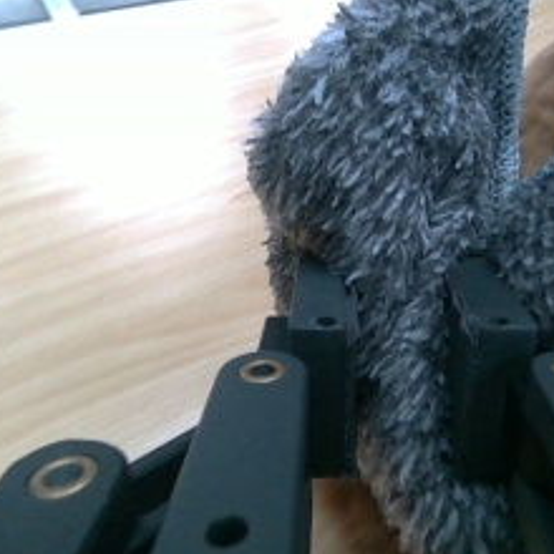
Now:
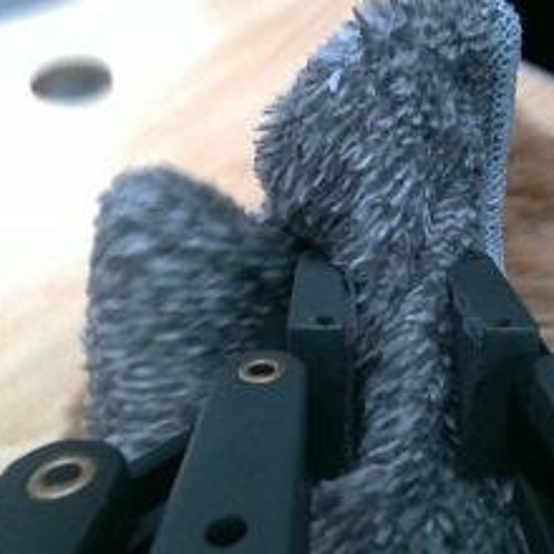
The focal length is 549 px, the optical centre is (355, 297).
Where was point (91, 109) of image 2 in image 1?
hidden
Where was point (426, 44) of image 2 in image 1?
moved
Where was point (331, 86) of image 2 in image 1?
moved
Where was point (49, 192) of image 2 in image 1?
hidden
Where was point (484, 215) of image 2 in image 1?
moved
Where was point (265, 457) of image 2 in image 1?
on the gripper
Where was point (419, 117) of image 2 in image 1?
moved
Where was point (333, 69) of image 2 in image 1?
moved
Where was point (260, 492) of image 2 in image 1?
on the gripper
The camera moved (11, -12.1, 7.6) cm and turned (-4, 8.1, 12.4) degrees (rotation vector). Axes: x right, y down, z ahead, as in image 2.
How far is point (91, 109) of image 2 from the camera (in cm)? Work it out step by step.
Same point in image 1: hidden, so can't triangulate
Depth ≈ 33.7 cm
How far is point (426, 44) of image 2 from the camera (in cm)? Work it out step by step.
Same point in image 1: it moved, so can't triangulate
Depth ≈ 10.5 cm
